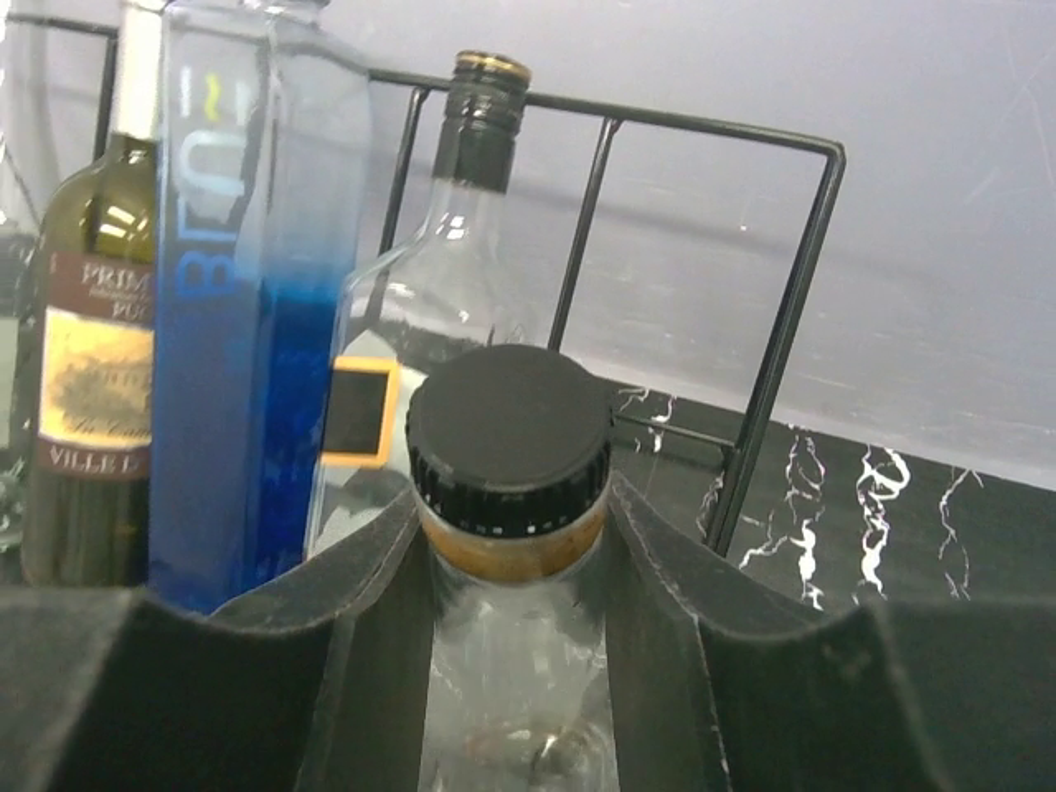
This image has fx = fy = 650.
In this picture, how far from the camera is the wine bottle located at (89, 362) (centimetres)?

Its depth is about 28.0 cm.

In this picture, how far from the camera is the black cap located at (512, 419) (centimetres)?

Its depth is about 10.1 cm.

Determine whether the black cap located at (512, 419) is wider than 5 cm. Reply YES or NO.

NO.

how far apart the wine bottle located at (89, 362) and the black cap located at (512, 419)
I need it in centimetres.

Roughly 26.1 cm in a straight line.

